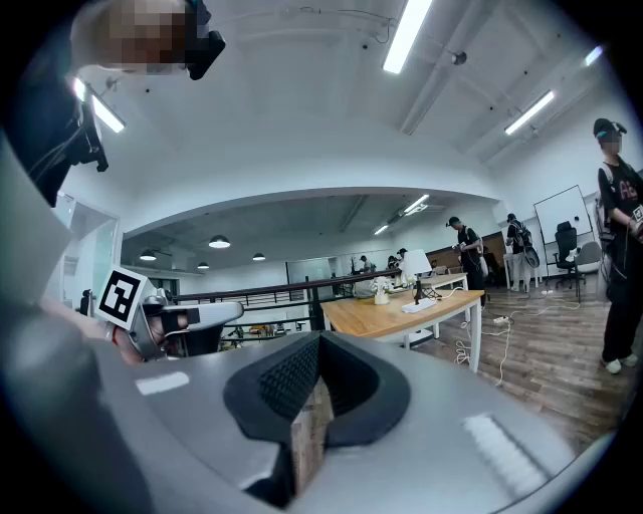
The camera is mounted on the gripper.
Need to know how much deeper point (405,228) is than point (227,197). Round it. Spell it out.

four hundred thirteen centimetres

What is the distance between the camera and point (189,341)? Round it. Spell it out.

fourteen centimetres

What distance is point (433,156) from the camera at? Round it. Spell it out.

two hundred nineteen centimetres

